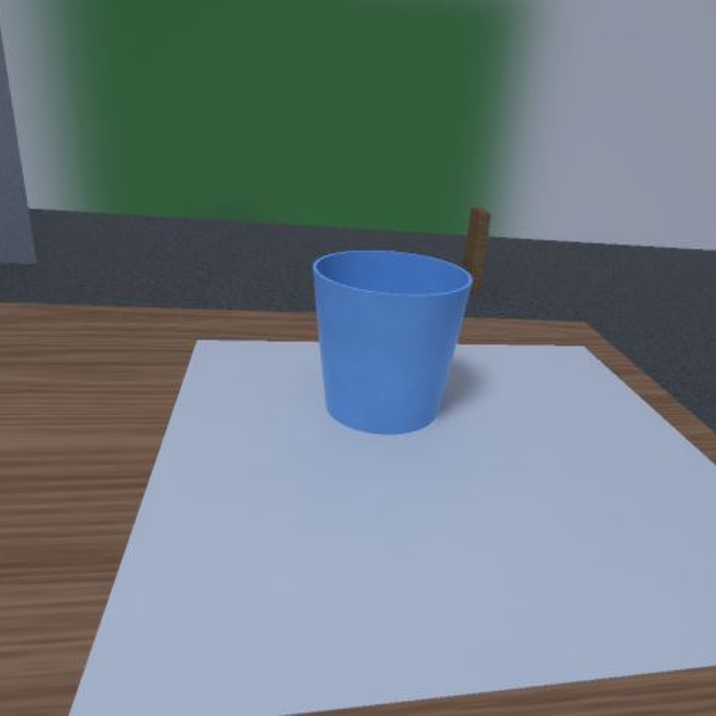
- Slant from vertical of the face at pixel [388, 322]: 6°
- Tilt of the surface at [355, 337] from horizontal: 83°
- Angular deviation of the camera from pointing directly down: 66°
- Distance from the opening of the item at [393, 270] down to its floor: 87 mm
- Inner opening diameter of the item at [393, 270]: 90 mm
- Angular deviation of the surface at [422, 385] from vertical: 7°
